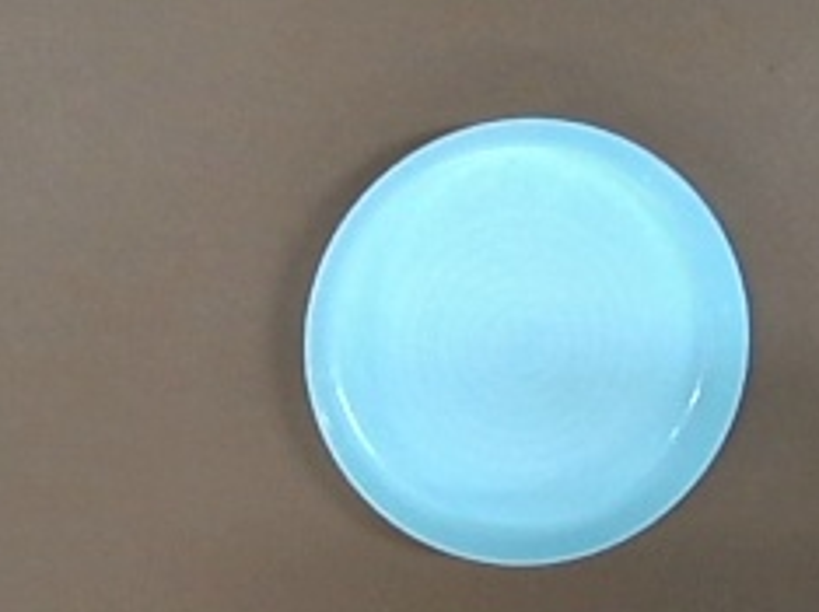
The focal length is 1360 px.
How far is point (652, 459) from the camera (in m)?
0.58
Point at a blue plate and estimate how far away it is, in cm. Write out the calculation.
Pixel: (530, 337)
Opposite edges: (526, 120), (526, 564)
Size in pixels = 564 − 120 = 444 px
Actual size ≈ 18.6 cm
Distance = focal length × actual size / size in pixels = 1360 × 18.6 / 444 = 57.0 cm
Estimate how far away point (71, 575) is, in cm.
58.2
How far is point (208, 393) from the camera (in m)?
0.58
